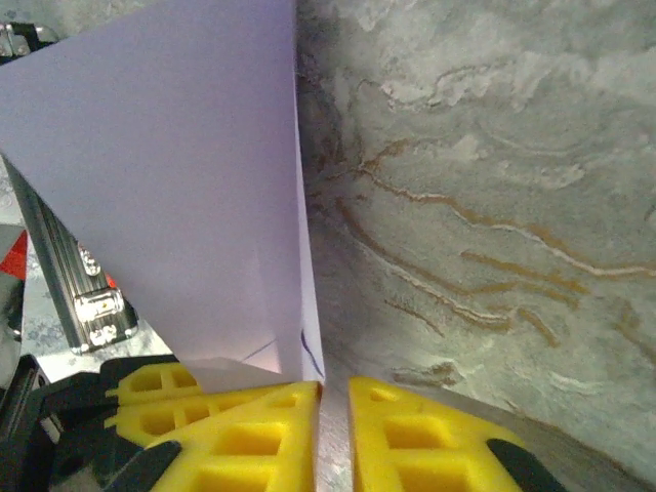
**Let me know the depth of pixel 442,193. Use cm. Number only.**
8.0

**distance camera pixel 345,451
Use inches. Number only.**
5.6

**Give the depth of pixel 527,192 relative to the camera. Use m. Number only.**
0.066

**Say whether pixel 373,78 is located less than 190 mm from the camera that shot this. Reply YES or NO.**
YES.

